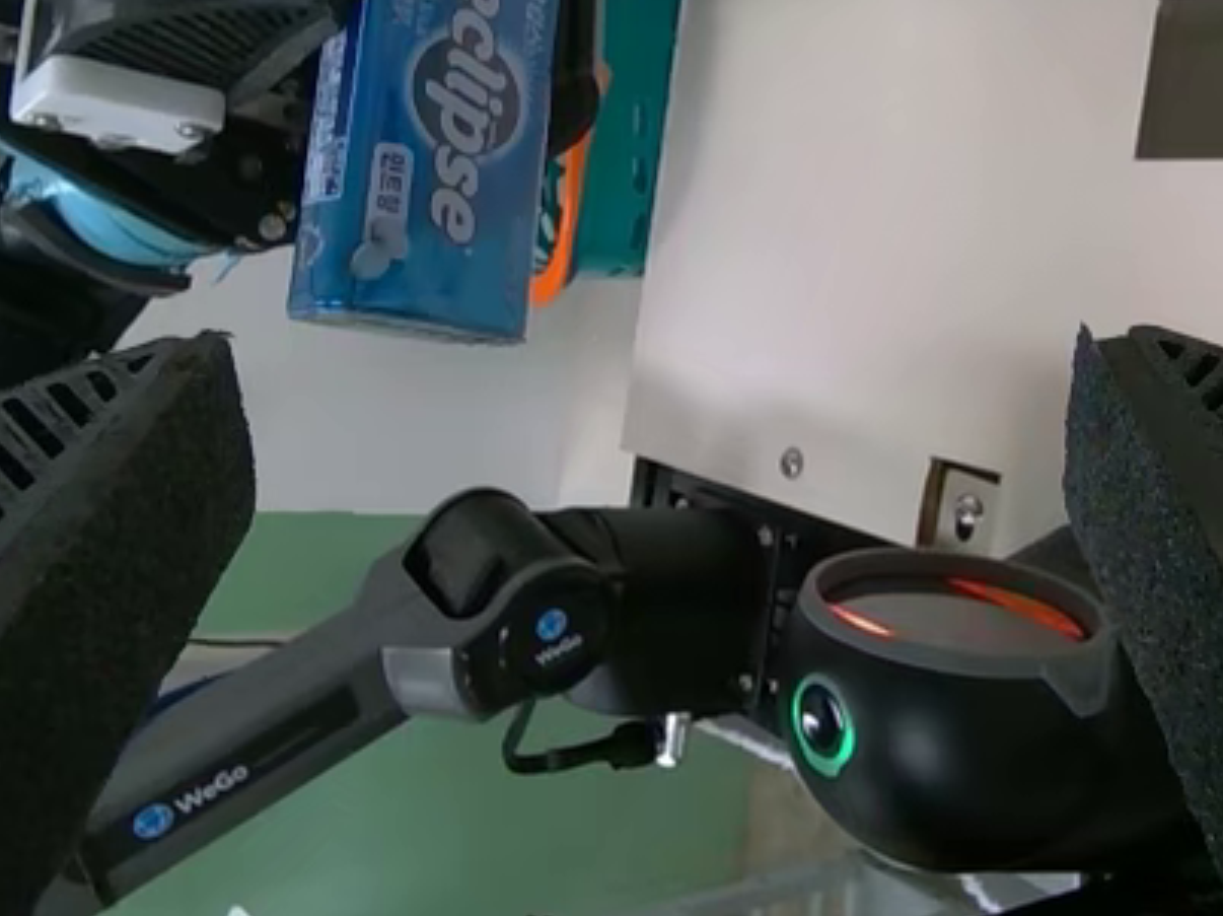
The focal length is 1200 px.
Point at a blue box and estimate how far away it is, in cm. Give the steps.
Location: (433, 83)
Endpoints: (317, 97), (547, 122)
Apparent size = √((547 - 317)² + (122 - 97)²) = 231 px
True size ≈ 4.1 cm
Distance from the camera = focal length × true size / apparent size = 1200 × 4.1 / 231 = 21.3 cm
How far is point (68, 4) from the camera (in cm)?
22.0
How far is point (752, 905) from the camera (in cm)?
134.9
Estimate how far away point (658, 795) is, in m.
1.50
